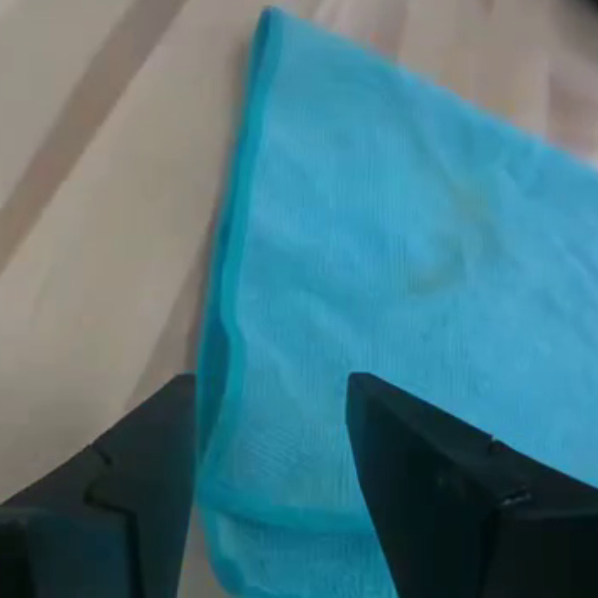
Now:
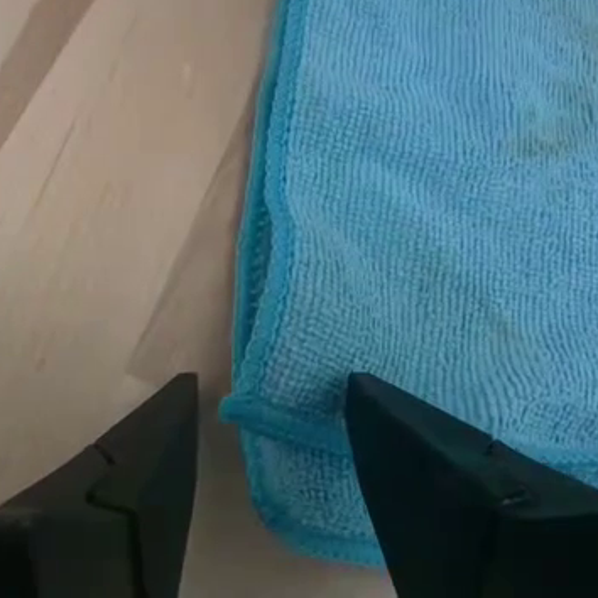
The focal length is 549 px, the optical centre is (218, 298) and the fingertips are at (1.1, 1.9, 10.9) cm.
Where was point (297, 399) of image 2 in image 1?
[247, 482]
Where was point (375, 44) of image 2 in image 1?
[305, 200]
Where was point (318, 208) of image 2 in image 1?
[260, 328]
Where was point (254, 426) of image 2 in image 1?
[212, 504]
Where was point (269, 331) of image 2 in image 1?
[227, 426]
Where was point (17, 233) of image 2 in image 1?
[16, 340]
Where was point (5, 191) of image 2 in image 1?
[9, 302]
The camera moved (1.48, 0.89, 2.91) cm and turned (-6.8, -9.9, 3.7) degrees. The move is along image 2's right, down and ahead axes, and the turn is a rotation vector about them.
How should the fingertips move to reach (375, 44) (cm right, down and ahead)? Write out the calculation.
In image 1: (305, 200)
Lens distortion: small
With the camera's turn undone = (305, 200) rotated by (6.8, 9.9, -3.7) degrees = (401, 116)
Shift in y = 116 - 44 = 72 px
Pixels from centre = 116 - 298 = -182 px
Depth = (focal length × move down - pixels from centre × move ahead) / shift = (549 × 0.89 - (-182) × 2.91) / 72 = (488.61 - (-529.62)) / 72 = 1018.23 / 72 = 14.1 cm
Right of the camera = (x - centre x) × depth / focal length = (375 - 218) × 14.1 / 549 = 4.0 cm
Down from the camera = (y - centre y) × depth / focal length = (44 - 298) × 14.1 / 549 = -6.5 cm
Offset = (right, down, depth) - fingertips = (4.0, -6.5, 14.1) - (1.1, 1.9, 10.9) = (2.9, -8.4, 3.2) cm
Would the fingertips close on that exact spot? no
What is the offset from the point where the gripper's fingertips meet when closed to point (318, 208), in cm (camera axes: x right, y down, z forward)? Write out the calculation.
In image 1: (260, 328)
Lens distortion: small
With the camera's turn undone = (260, 328) rotated by (6.8, 9.9, -3.7) degrees = (358, 257)
Shift in y = 257 - 208 = 49 px
Pixels from centre = 257 - 298 = -41 px
Depth = (focal length × move down - pixels from centre × move ahead) / shift = (549 × 0.89 - (-41) × 2.91) / 49 = (488.61 - (-119.31)) / 49 = 607.92 / 49 = 12.4 cm
Right of the camera = (x - centre x) × depth / focal length = (318 - 218) × 12.4 / 549 = 2.3 cm
Down from the camera = (y - centre y) × depth / focal length = (208 - 298) × 12.4 / 549 = -2.0 cm
Offset = (right, down, depth) - fingertips = (2.3, -2.0, 12.4) - (1.1, 1.9, 10.9) = (1.2, -3.9, 1.5) cm
Would the fingertips close on that exact spot? no
